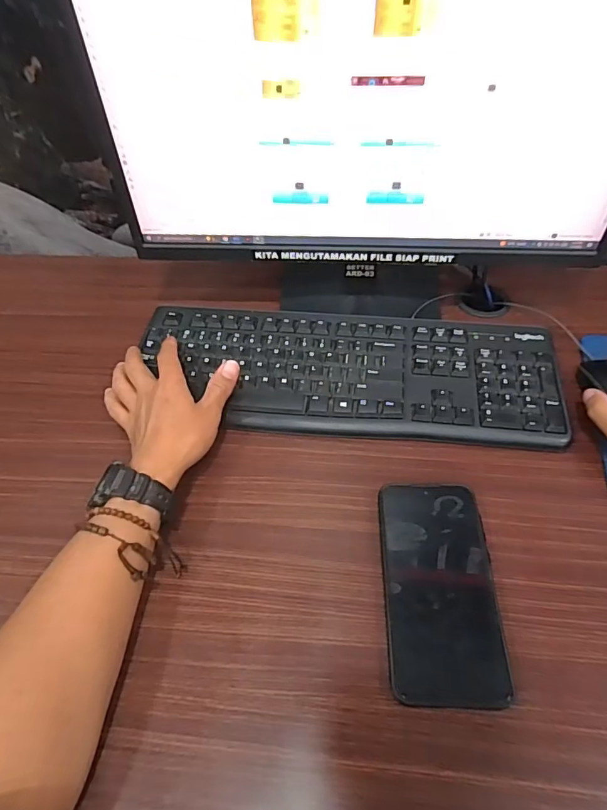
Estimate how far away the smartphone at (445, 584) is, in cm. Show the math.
Opposite edges: (438, 485), (453, 709)
Physical size parallel to the image plane ≈ 16.9 cm
Size in the image = √((453 − 438)² + (709 − 485)²) = 225 px
Focal length ≈ 480 px
Depth = focal length × physical size / size in the image = 480 × 16.9 / 225 = 36.1 cm
